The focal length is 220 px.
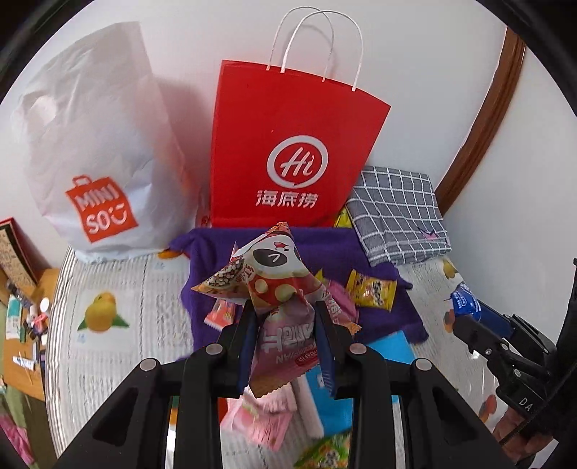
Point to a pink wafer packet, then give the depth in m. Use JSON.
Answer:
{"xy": [289, 343], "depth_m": 0.102}

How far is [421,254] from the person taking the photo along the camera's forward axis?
1.328ft

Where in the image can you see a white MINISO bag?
(97, 144)

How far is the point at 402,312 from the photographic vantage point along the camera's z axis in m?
0.323

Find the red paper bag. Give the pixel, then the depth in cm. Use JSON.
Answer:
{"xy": [289, 144], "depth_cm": 25.4}

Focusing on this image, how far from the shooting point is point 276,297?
0.339 feet

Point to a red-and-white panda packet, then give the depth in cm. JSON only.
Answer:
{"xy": [260, 278], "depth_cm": 10.2}

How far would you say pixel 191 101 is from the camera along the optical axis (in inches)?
10.30

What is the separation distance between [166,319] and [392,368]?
0.275m

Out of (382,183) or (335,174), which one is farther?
(382,183)

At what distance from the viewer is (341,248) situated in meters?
0.403

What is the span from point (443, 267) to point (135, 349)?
0.661 metres

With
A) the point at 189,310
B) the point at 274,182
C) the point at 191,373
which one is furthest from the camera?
the point at 274,182

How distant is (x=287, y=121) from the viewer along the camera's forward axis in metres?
0.227

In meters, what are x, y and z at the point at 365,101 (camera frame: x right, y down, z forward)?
(0.104, -0.191, 0.224)

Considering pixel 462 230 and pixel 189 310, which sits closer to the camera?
pixel 189 310

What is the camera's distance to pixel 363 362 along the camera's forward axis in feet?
0.227

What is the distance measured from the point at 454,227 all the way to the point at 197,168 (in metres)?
0.771

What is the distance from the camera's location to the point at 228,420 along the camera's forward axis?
174 millimetres

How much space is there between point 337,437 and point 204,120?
0.463 meters

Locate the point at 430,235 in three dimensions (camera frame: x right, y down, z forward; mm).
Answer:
(357, -37, 459)
